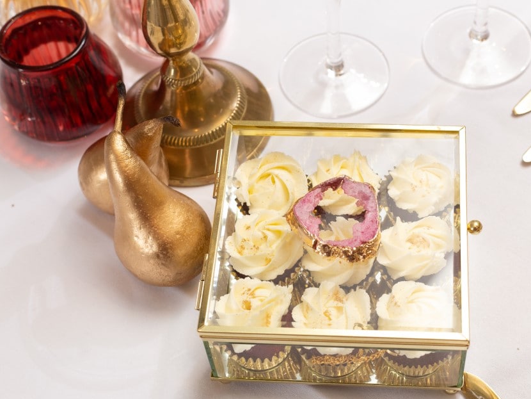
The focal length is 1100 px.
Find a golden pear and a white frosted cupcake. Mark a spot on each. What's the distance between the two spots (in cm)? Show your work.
Golden pear: at (151, 216), depth ~ 64.3 cm
White frosted cupcake: at (416, 317), depth ~ 59.8 cm
Gap across the image ~ 16.1 cm
Depth gap = 64.3 - 59.8 = 4.5 cm
Total distance = sqrt(gap across the image**2 + depth gap**2) = sqrt(16.1**2 + 4.5**2) = 16.7 cm
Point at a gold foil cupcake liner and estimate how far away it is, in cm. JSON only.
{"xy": [420, 372], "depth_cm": 62.4}
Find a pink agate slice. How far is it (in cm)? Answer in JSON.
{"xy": [350, 190], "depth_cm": 62.3}
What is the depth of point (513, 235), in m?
0.696
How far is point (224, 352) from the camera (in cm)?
62.0
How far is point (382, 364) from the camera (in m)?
0.621
